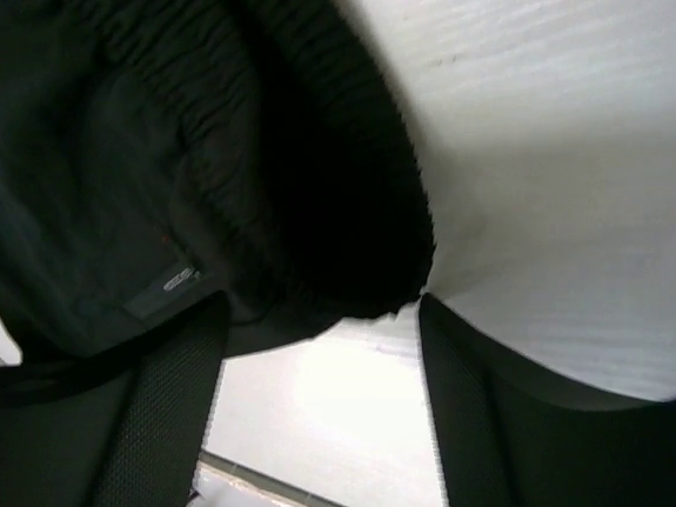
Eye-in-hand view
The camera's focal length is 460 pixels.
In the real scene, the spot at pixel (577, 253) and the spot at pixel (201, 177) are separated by 11.2 centimetres, point to point.
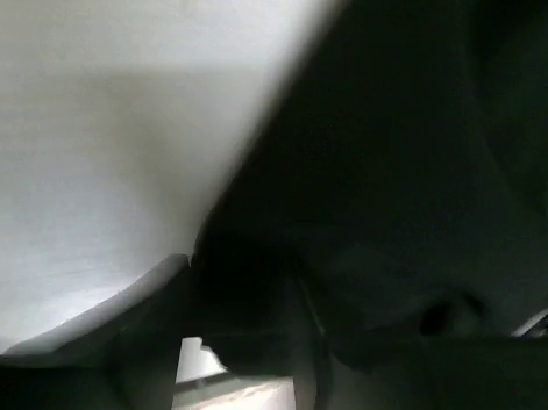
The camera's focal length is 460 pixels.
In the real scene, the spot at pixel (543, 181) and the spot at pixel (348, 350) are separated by 13.7 centimetres, point to point.
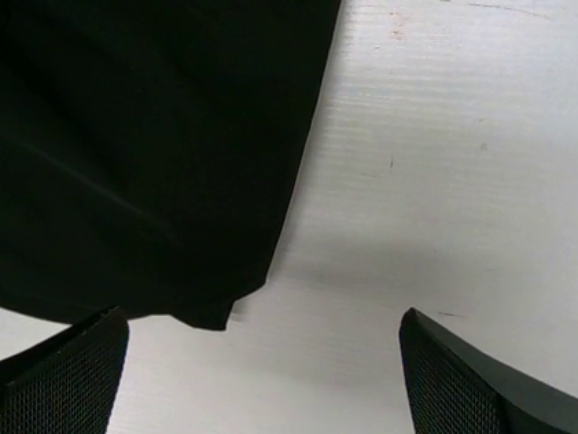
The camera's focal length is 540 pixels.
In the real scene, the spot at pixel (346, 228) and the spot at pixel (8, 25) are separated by 17.1 centimetres, point to point.
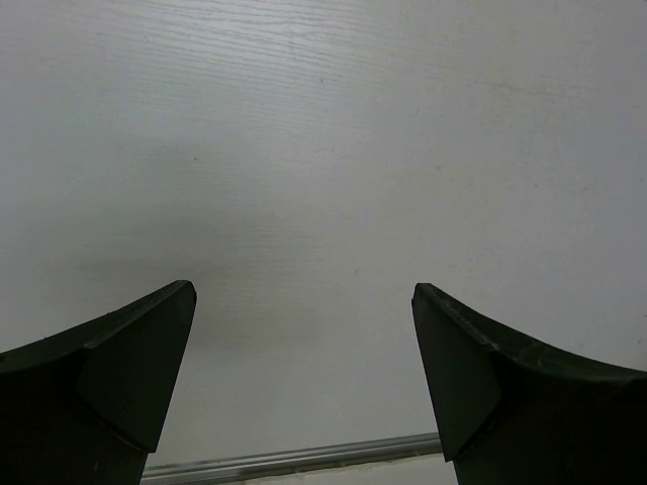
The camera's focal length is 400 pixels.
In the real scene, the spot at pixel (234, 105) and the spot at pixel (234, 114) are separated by 0.7 centimetres, point to point.
